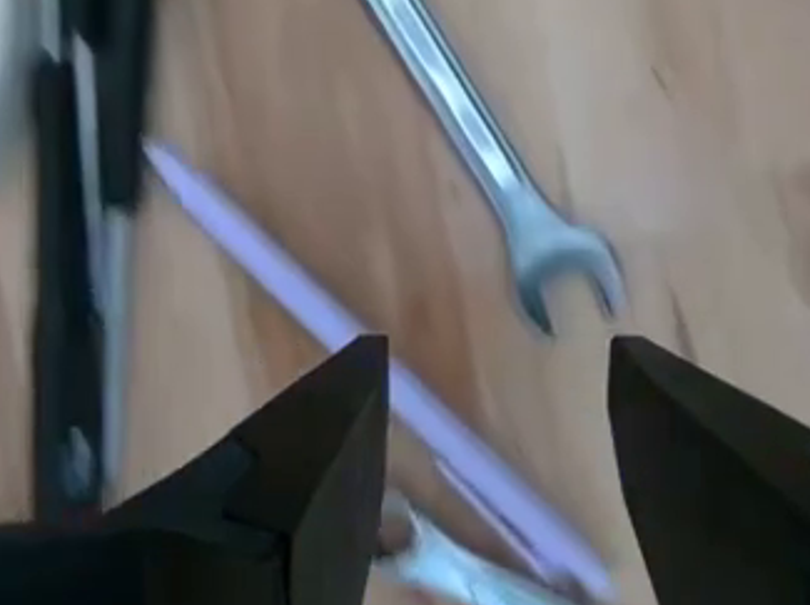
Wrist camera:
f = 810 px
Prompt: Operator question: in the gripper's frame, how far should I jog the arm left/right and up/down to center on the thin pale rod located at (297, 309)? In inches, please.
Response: 1.5 inches left / 1.0 inches down

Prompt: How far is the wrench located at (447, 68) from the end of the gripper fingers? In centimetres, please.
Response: 9.1 centimetres

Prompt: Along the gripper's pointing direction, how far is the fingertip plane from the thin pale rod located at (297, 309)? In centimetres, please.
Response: 6.5 centimetres

